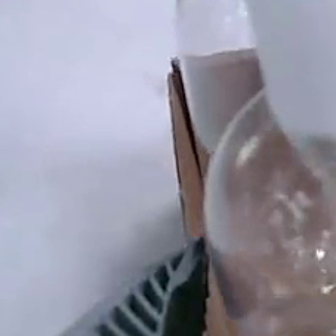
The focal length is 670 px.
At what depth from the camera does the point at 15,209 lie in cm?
22.0

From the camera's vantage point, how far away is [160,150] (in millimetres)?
227

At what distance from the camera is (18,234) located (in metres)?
0.213

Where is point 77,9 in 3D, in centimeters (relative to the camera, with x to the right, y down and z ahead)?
(-3.7, -6.6, 28.6)

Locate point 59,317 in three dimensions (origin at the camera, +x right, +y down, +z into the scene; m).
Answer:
(-0.029, 0.041, 0.192)

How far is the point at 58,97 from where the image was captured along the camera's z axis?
25.2 centimetres

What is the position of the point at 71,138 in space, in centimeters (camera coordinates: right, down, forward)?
(-3.3, -1.0, 23.7)

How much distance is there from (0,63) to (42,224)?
0.084 metres

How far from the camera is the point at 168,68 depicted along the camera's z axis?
254 millimetres

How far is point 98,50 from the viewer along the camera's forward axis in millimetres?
267

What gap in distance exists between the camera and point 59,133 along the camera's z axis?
0.785 ft

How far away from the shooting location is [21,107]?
0.251 metres

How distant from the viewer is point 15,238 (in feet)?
0.695
